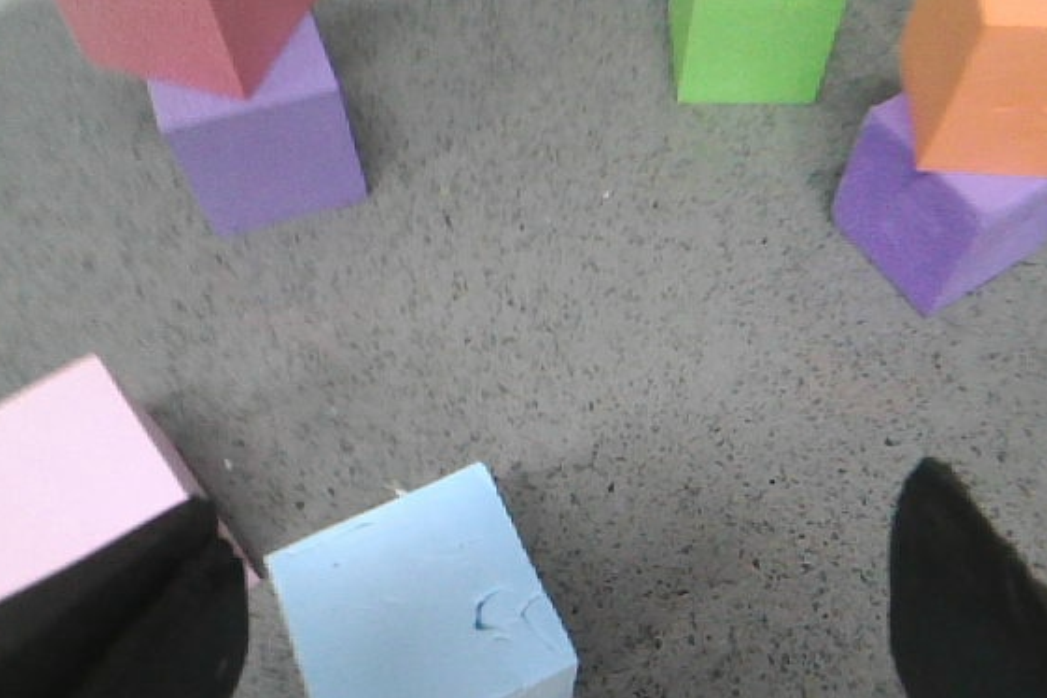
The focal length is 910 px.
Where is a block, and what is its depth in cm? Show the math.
Position in the image: (432, 646)
Opposite edges: (306, 685), (537, 578)
Size in pixels = √((537 − 306)² + (685 − 578)²) = 255 px
True size ≈ 6.1 cm
Distance from the camera = focal length × true size / size in pixels = 910 × 6.1 / 255 = 21.8 cm
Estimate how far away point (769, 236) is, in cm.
36.5
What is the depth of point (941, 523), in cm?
9.2
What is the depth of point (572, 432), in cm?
32.1
